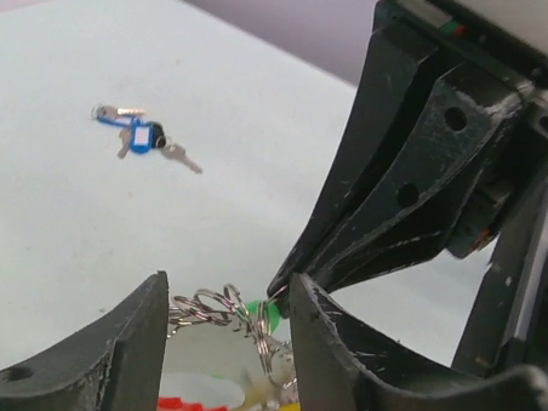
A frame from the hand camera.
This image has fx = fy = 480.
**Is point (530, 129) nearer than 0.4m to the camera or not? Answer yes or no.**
yes

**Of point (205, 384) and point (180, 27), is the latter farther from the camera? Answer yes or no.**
yes

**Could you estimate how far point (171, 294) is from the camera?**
0.383m

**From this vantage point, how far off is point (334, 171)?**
0.192m

